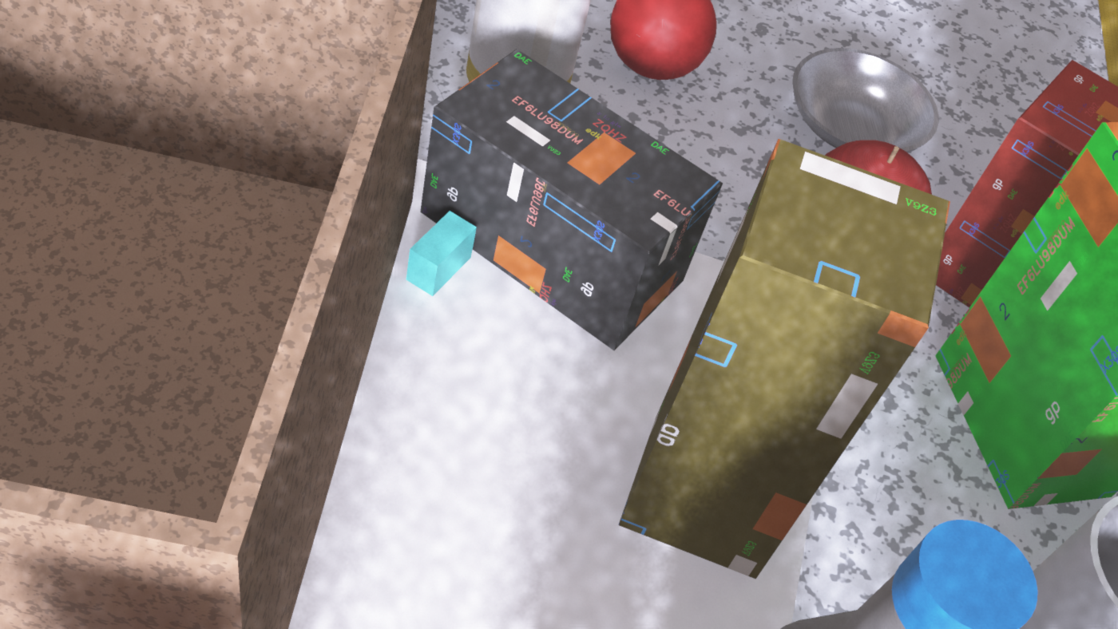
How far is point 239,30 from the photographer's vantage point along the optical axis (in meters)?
0.563

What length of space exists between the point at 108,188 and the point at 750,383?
1.159 ft

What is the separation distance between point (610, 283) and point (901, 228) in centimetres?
18.4

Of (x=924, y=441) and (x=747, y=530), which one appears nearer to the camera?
(x=747, y=530)

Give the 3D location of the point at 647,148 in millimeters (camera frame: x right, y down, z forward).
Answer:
(43, -82, 594)

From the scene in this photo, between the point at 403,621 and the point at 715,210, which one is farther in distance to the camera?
the point at 715,210

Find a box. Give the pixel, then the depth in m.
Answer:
[566,195], 0.564 m

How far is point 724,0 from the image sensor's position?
0.815m

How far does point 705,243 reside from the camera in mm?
673

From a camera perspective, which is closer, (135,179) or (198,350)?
(198,350)

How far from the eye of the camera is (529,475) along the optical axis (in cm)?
55.8

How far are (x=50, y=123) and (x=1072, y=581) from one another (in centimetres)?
53.3

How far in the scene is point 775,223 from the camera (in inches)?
16.35

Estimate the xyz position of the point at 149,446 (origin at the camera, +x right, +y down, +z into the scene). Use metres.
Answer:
(-0.179, 0.058, 0.529)

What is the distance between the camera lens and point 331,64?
57.2 centimetres

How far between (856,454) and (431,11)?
29.6 centimetres

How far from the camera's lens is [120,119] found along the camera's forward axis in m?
0.618

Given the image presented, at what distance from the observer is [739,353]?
43.8 cm
